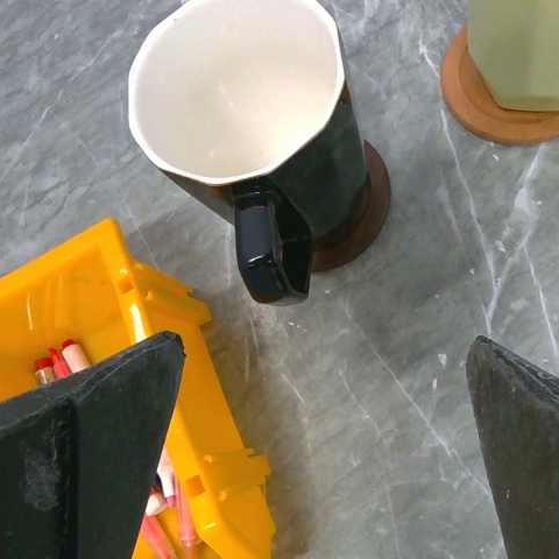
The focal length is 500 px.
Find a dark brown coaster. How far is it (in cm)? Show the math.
Location: (341, 245)
Edge pixels: (332, 268), (384, 163)
Span in pixels = sqrt((384 - 332)^2 + (268 - 163)^2) = 117 px
True span ≈ 6.8 cm
Distance = focal length * true span / span in pixels = 500 * 6.8 / 117 = 29.1 cm
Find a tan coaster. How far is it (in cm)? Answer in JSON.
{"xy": [506, 127], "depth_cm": 27.6}
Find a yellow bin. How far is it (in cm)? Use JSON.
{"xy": [87, 296], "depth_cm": 25.7}
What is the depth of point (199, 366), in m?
0.260
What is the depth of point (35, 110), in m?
0.352
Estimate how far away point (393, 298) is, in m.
0.271
